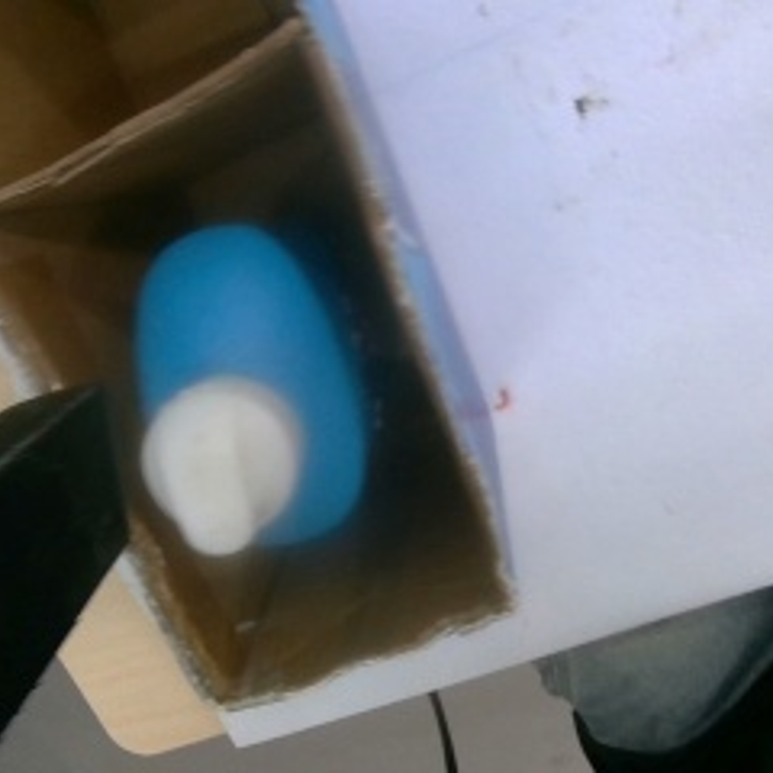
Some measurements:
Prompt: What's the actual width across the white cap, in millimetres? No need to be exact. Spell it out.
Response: Thirty-two millimetres

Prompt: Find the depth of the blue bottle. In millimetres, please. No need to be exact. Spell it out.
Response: One hundred fifty-nine millimetres

